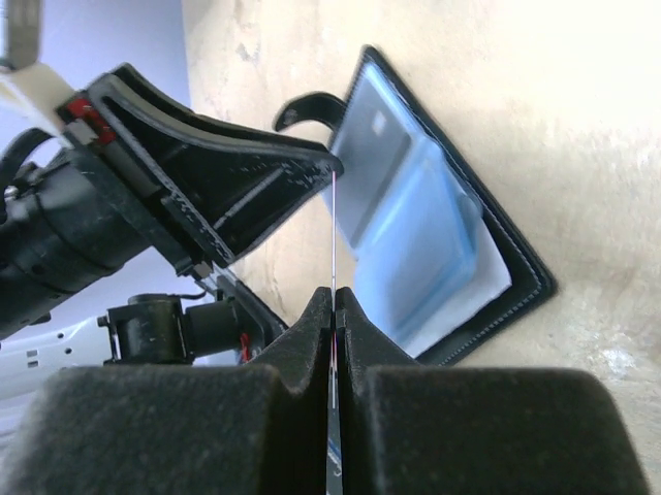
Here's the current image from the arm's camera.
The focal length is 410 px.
Between point 555,76 and point 69,193, the more distant from the lens is point 69,193.
Of point 635,140 and point 538,457, the camera is farther from point 635,140.
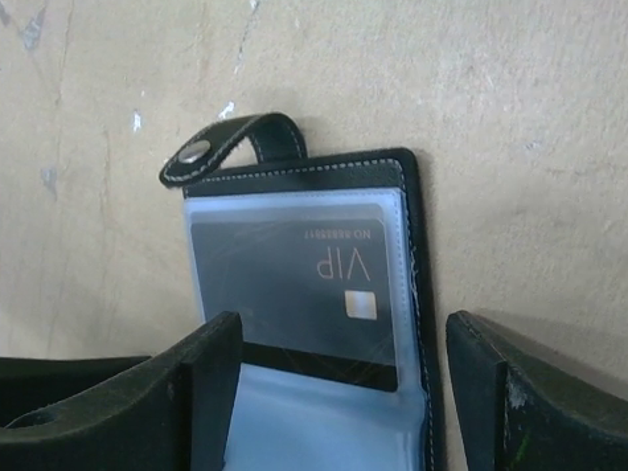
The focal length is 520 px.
Between point 12,244 and point 425,256, the more distant from the lens is point 12,244.
Of point 426,312 and point 4,89, the camera is farther from point 4,89.
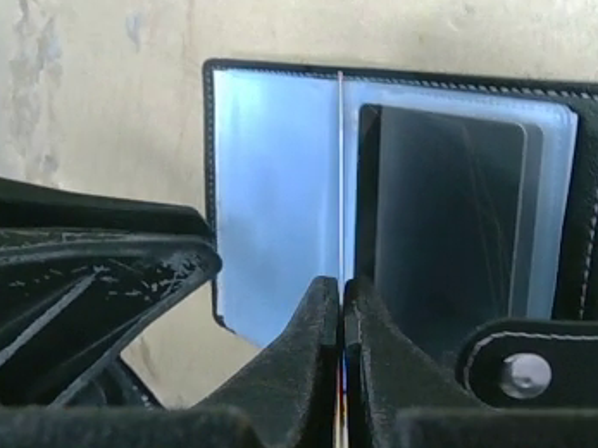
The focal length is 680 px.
Between point 478,68 and point 78,298, the more distant from the lens is point 78,298.
Of point 450,267 and point 199,49, the camera is farther from point 199,49.
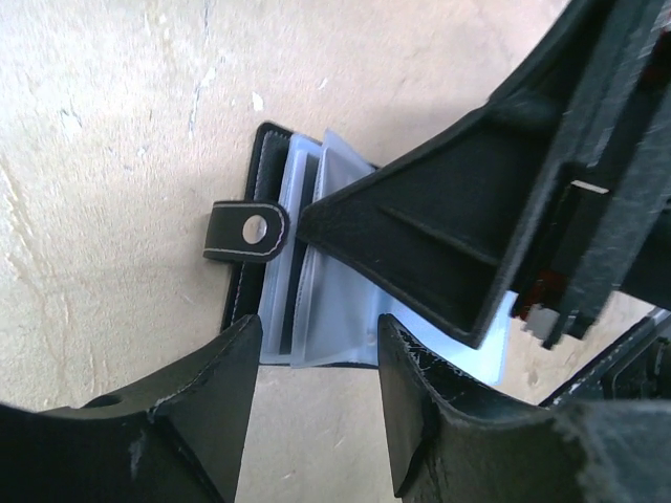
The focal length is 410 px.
Between point 409,41 and point 192,318, the more distant from the lens is point 409,41.
Of point 625,371 and point 213,163, the camera is farther from point 625,371.
